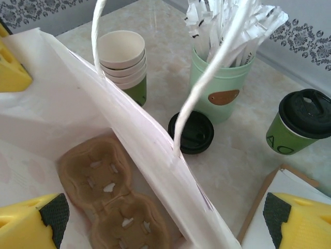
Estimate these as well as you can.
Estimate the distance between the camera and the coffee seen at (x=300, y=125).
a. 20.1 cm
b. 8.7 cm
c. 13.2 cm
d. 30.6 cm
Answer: d
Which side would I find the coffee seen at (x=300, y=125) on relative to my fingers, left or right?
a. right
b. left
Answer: a
